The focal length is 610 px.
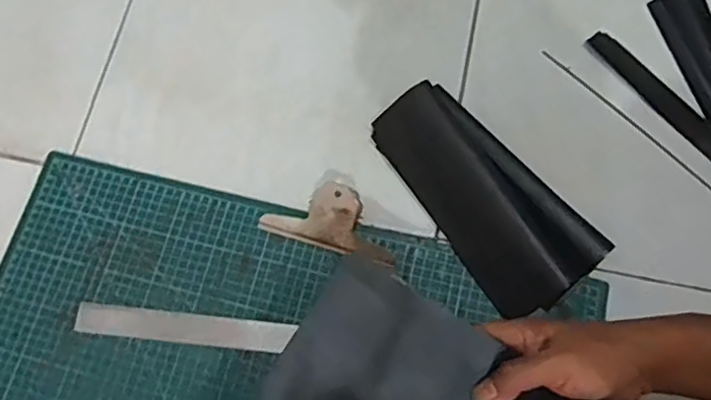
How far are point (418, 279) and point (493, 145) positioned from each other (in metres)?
0.155

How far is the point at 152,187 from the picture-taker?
0.647 m

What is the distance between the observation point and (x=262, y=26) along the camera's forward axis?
694 mm

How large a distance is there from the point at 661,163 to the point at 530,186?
15.4 centimetres

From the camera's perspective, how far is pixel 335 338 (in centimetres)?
44.3

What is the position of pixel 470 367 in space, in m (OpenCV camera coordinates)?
(0.082, 0.120, 0.437)

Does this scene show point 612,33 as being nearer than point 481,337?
No

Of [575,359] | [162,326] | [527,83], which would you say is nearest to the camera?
[575,359]

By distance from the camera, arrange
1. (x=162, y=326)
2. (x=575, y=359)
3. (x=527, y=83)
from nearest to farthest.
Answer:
(x=575, y=359), (x=162, y=326), (x=527, y=83)

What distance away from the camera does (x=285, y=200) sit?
631 mm

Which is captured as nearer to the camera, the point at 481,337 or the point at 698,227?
the point at 481,337

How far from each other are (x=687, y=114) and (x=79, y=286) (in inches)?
25.79

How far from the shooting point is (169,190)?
0.644 metres

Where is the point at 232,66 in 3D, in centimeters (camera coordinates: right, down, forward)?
(-13.7, -15.0, 68.3)

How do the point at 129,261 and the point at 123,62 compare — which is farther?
the point at 123,62

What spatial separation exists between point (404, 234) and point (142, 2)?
16.08 inches

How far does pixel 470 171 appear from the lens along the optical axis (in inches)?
23.43

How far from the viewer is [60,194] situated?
2.126 feet

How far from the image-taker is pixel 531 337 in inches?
17.16

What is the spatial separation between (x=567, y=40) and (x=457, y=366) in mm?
415

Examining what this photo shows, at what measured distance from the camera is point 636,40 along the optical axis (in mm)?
673

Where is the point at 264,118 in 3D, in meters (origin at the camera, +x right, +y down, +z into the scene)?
(-0.099, -0.088, 0.663)
